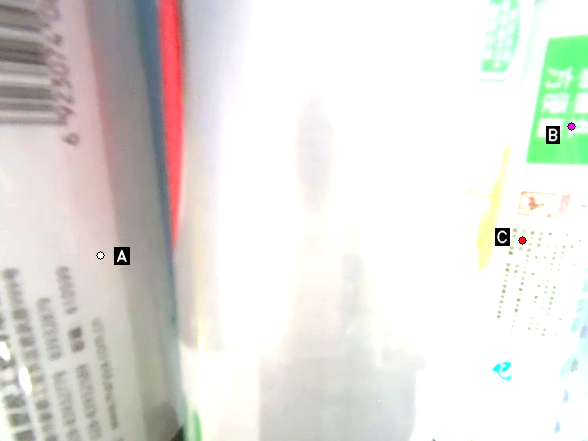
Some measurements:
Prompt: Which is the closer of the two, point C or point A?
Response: point A

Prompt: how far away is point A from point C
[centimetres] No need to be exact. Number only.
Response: 11

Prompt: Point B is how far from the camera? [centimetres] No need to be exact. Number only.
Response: 9

